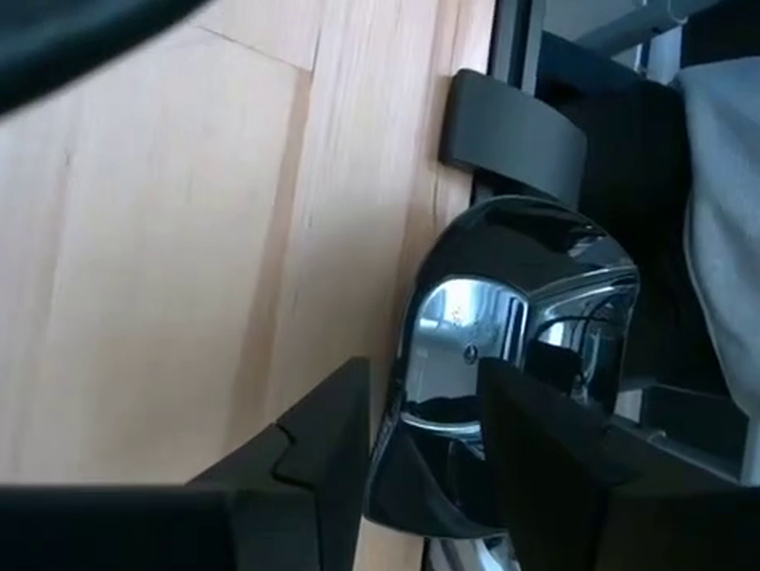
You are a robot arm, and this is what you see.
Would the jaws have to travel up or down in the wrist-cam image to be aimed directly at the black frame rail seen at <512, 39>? up
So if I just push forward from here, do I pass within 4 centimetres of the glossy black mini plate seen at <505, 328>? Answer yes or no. yes
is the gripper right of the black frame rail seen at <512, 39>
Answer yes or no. no
